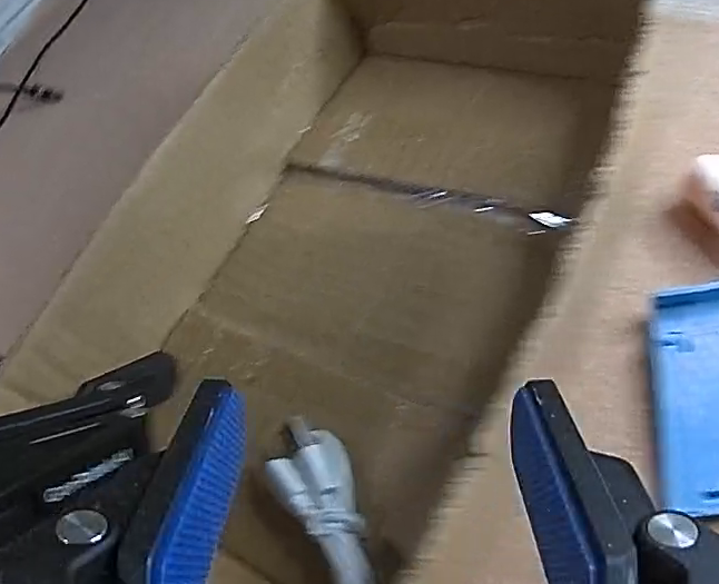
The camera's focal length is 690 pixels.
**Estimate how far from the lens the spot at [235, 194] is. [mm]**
301

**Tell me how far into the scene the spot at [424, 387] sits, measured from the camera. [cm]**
23.8

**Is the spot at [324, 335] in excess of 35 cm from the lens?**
no

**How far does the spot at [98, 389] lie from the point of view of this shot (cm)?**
21.9

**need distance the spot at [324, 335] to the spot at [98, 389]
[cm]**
8.8

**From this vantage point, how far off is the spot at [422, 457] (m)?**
0.224

